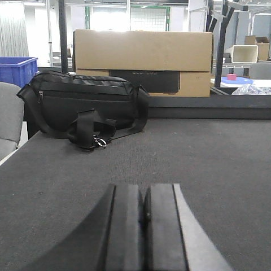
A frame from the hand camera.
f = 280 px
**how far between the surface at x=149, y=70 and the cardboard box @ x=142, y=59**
1.6 inches

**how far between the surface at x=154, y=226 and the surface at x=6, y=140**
46.5 inches

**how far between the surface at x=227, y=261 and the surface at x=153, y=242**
11.5 inches

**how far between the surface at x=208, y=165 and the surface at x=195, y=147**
4.2 inches

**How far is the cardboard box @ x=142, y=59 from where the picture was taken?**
35.0 inches

